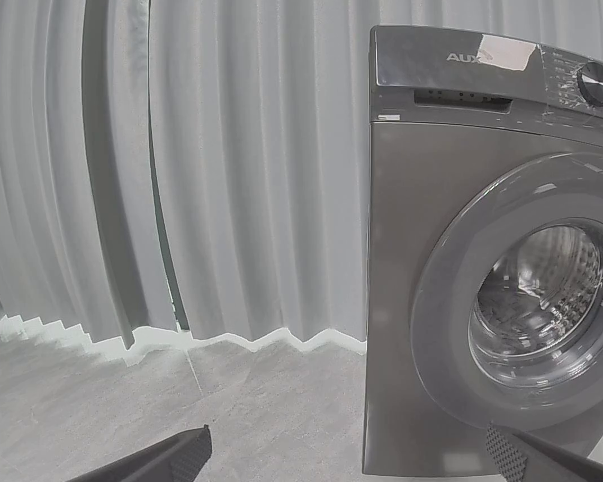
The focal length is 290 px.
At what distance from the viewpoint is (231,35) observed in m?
0.832

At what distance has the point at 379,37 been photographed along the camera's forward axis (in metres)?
0.306

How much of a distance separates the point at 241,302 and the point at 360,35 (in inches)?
38.25

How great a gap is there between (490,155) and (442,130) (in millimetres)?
68

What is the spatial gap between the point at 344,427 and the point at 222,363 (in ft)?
1.712

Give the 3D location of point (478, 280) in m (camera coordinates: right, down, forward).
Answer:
(0.241, 0.049, 0.352)

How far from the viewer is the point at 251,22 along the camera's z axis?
820 mm

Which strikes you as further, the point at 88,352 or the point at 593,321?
the point at 88,352

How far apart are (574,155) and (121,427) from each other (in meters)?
1.207

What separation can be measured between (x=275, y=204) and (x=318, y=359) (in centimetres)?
56.1

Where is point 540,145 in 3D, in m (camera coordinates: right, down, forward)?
(0.290, -0.131, 0.286)

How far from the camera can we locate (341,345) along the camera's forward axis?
105.4cm

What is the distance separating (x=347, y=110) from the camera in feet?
2.756

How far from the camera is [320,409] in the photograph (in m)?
0.755

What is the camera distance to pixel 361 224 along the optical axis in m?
0.914

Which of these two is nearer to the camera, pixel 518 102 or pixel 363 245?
pixel 518 102

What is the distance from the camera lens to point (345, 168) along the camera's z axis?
0.890 m

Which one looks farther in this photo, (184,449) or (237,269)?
(237,269)

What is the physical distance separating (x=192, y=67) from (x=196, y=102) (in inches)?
4.66

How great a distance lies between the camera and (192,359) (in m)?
1.036

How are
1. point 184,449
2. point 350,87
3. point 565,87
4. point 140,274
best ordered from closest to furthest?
point 184,449
point 565,87
point 350,87
point 140,274

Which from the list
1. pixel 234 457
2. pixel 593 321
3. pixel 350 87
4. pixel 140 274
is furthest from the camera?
pixel 140 274

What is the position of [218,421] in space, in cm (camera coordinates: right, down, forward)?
(-25.5, 51.1, 73.6)
